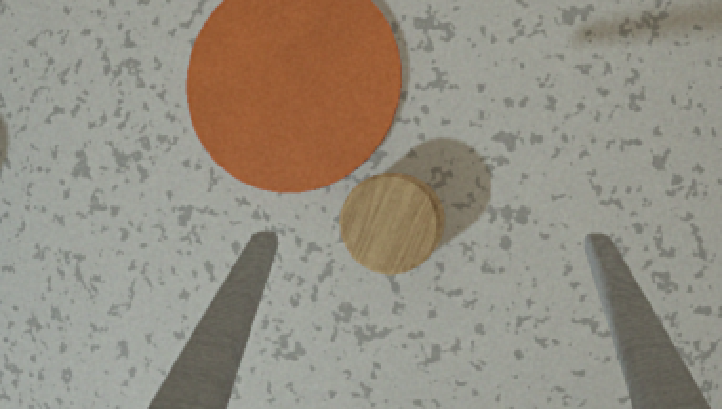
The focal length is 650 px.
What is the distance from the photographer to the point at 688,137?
0.242 m

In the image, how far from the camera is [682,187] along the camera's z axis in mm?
243

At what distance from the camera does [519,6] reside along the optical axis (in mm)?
254

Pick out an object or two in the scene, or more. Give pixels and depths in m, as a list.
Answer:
- coaster (294, 80): 0.271 m
- cylinder (391, 223): 0.244 m

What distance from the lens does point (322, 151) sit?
10.60 inches

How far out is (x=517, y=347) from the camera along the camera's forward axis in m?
0.260
